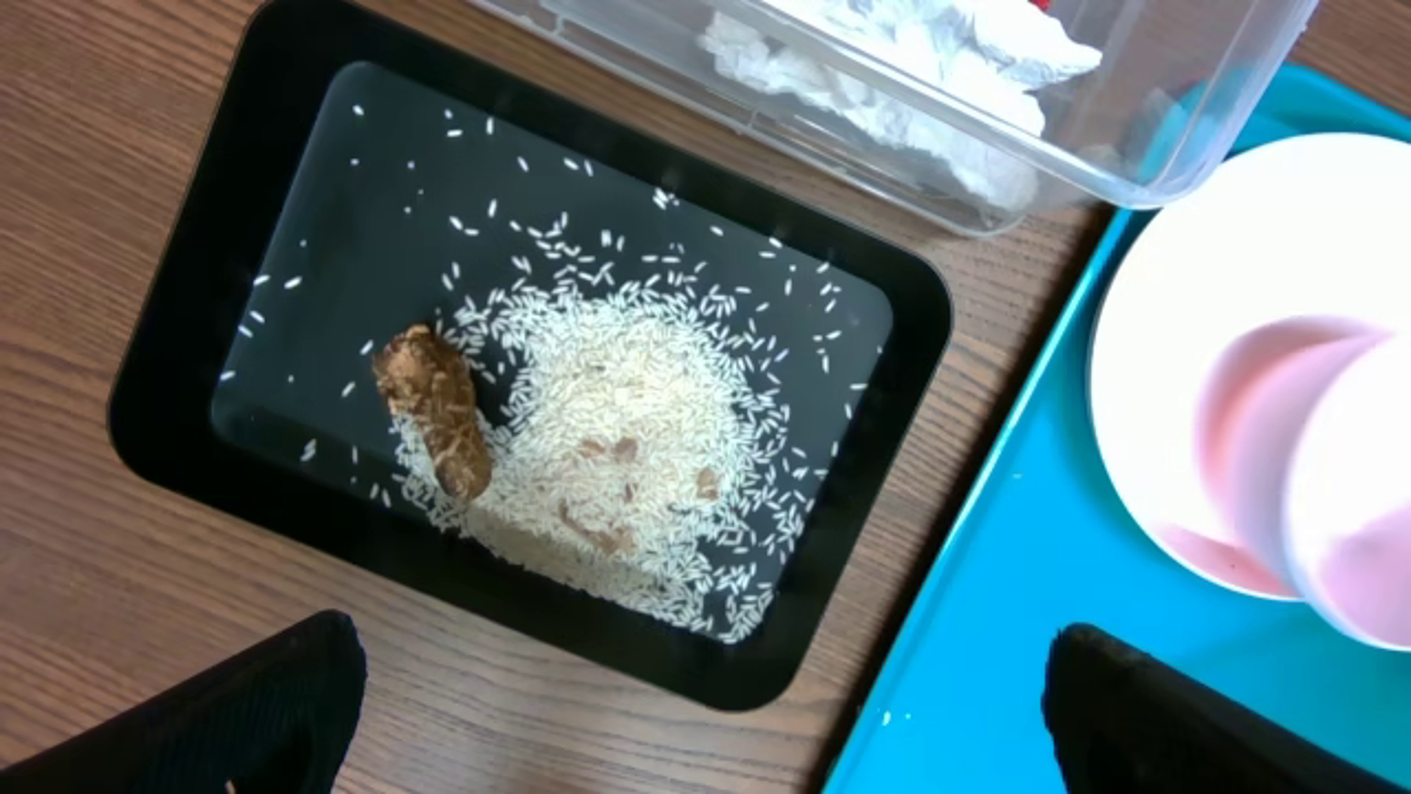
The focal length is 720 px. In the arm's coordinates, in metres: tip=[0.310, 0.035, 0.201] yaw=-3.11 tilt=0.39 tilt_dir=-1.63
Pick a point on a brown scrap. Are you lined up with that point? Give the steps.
Brown scrap: at (419, 367)
Where the gripper would land: (685, 446)
Gap right in the picture ≈ -0.100 m
Gap up in the picture ≈ 0.032 m
Picture right, in the arm's axes = (cos(yaw), sin(yaw)) = (cos(-3.11), sin(-3.11)) = (-1.000, -0.032)
Picture up, in the arm's axes = (-sin(yaw), cos(yaw)) = (0.032, -1.000)
Move = gap right × picture right + gap up × picture up = -0.100 × (-1.000, -0.032) + 0.032 × (0.032, -1.000) = (0.101, -0.029) m
Goal = tip + move = (0.310, 0.035) + (0.101, -0.029) = (0.411, 0.006) m
Distance to move = √(0.101² + (-0.029)²) = 0.105 m
Lined up (within 0.02 m)? 0.105 ≥ 0.02, so no
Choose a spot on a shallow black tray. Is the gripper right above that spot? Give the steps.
Shallow black tray: at (311, 36)
Where the gripper would land: (685, 446)
Gap right in the picture ≈ -0.138 m
Gap up in the picture ≈ 0.153 m
Picture right, in the arm's axes = (cos(yaw), sin(yaw)) = (cos(-3.11), sin(-3.11)) = (-1.000, -0.032)
Picture up, in the arm's axes = (-sin(yaw), cos(yaw)) = (0.032, -1.000)
Move = gap right × picture right + gap up × picture up = -0.138 × (-1.000, -0.032) + 0.153 × (0.032, -1.000) = (0.143, -0.149) m
Goal = tip + move = (0.310, 0.035) + (0.143, -0.149) = (0.453, -0.114) m
Distance to move = √(0.143² + (-0.149)²) = 0.207 m
Lined up (within 0.02 m)? 0.207 ≥ 0.02, so no
